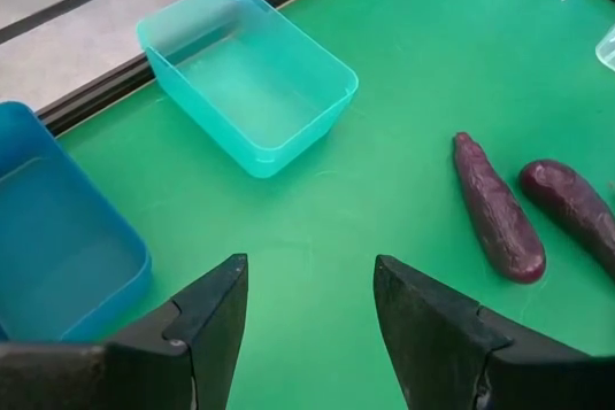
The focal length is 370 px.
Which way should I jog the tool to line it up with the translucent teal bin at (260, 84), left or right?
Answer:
left
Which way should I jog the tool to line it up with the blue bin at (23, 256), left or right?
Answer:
left
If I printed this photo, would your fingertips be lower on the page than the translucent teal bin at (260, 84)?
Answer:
yes
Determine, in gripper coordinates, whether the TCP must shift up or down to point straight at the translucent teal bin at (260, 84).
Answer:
up
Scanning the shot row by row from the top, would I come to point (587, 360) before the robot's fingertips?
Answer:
no
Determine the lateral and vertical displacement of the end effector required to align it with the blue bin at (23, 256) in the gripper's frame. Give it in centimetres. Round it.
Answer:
left: 21 / down: 8
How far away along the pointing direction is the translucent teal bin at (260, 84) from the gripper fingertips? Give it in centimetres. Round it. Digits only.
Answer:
32
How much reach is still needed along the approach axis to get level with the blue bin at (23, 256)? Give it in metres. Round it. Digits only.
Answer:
0.17
